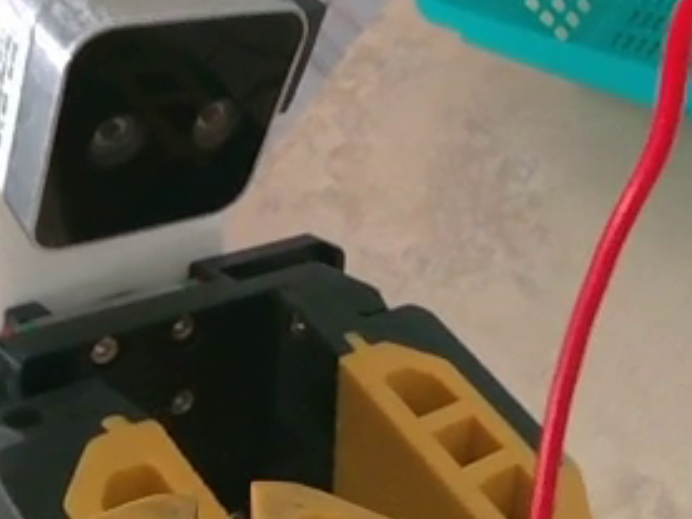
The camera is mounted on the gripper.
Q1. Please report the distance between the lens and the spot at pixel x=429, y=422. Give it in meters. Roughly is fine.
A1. 0.16 m

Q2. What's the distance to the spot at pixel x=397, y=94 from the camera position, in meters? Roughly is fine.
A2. 0.68 m

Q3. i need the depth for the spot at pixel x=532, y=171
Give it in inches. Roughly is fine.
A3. 23 in

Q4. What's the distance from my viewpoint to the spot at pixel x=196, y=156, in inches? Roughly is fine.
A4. 6 in

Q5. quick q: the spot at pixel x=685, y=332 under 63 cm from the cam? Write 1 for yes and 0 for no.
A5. 1

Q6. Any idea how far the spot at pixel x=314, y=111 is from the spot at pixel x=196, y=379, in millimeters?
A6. 571 mm

